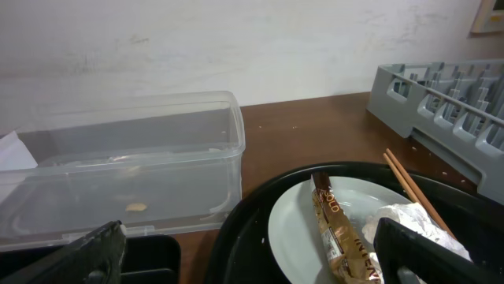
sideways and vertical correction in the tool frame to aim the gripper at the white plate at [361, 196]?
Right by 0.144 m, down by 0.141 m.
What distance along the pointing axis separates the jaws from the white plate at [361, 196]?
0.202 m.
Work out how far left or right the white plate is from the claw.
Right by 0.144 m.
